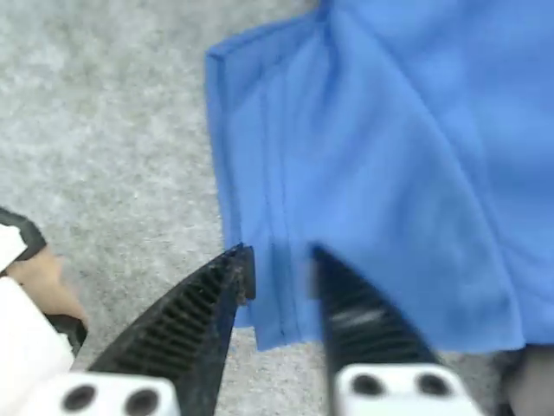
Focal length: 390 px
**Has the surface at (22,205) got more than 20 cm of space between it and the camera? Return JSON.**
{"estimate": false}

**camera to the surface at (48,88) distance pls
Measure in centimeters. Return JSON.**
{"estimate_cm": 12.4}

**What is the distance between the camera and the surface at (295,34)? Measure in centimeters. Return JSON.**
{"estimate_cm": 11.7}

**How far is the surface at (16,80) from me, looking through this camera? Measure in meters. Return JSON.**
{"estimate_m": 0.123}

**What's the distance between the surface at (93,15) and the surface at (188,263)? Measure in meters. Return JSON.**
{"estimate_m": 0.090}

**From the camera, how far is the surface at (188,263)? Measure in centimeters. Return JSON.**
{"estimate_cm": 15.5}

